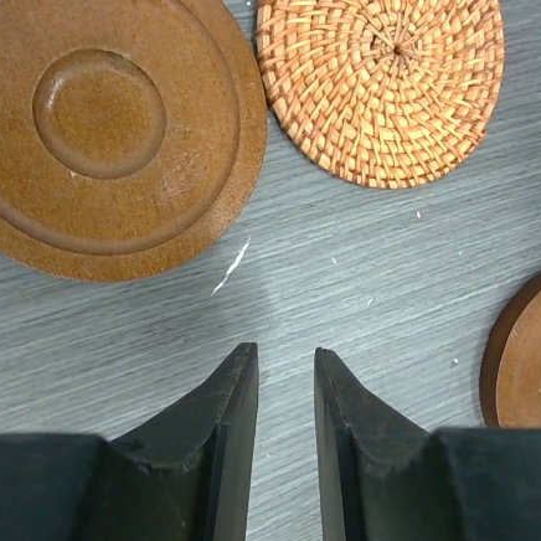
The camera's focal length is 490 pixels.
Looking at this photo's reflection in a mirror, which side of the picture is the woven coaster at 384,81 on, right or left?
Left
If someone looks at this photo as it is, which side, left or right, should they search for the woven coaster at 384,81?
Right
